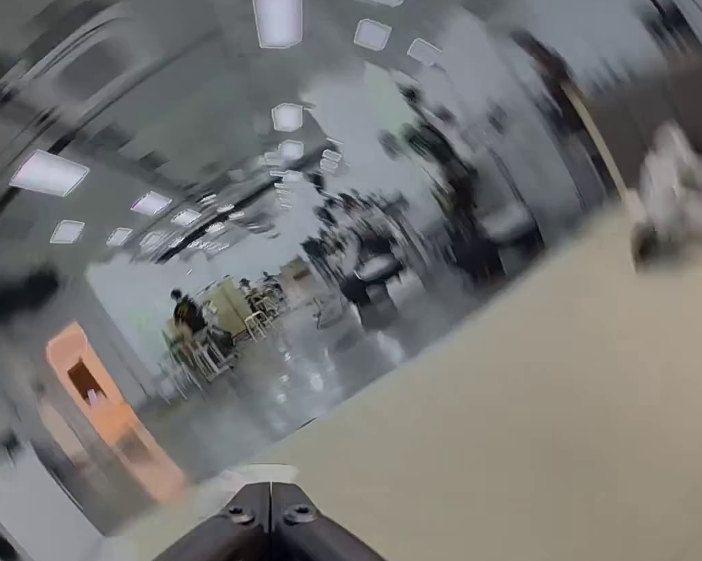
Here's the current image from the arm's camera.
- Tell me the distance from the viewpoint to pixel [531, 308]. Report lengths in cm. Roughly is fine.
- It's about 84 centimetres away.
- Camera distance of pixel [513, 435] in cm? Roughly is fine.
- The depth is 51 centimetres.
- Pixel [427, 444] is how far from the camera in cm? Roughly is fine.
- Approximately 62 centimetres.
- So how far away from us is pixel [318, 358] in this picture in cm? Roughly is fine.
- Close to 359 centimetres.
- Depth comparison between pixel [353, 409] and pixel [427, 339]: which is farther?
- Pixel [427, 339] lies farther out.
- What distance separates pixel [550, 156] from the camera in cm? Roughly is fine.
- That's 268 centimetres.
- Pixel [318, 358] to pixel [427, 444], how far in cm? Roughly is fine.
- 303 centimetres or so.
